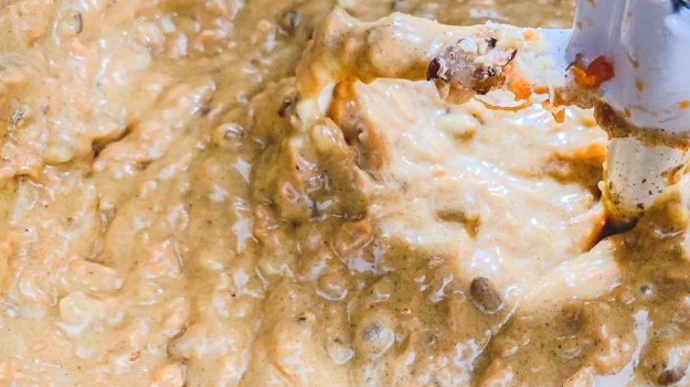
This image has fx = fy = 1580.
Question: What's the z-distance of the raisin-like dark bit seen at (464, 74) from the camera?
[1] 0.25 m
[2] 0.54 m
Answer: 1

Question: How far does the camera sit from point (478, 296)?
[1] 0.14 m
[2] 0.28 m
[3] 0.55 m
Answer: 2

Question: What is the true 3D distance from the raisin-like dark bit seen at (464, 74) to point (478, 296)?
[1] 0.08 m
[2] 0.05 m
[3] 0.15 m
[4] 0.03 m
Answer: 2

Question: distance from camera to point (672, 319)?
[1] 0.27 m
[2] 0.13 m
Answer: 1

Question: Measure the straight-line distance from point (40, 267) to point (672, 319).
[1] 0.07 m
[2] 0.11 m
Answer: 2

Question: Say the depth of point (527, 378).
[1] 0.50 m
[2] 0.27 m
[3] 0.15 m
[4] 0.94 m
Answer: 2

